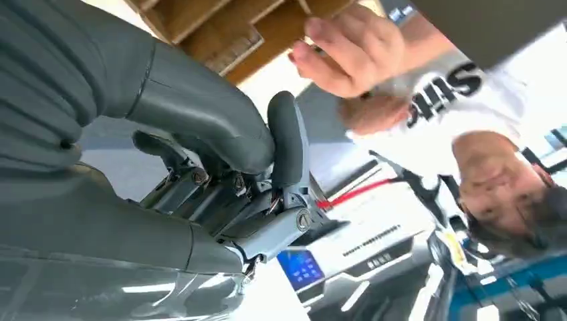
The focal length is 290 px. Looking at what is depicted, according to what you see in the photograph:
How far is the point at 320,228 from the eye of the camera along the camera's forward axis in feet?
4.621

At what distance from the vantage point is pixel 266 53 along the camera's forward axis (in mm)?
242

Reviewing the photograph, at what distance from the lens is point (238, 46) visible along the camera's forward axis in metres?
0.215

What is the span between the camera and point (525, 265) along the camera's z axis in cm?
342.9

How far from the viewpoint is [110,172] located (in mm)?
1926

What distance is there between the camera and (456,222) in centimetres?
170.5
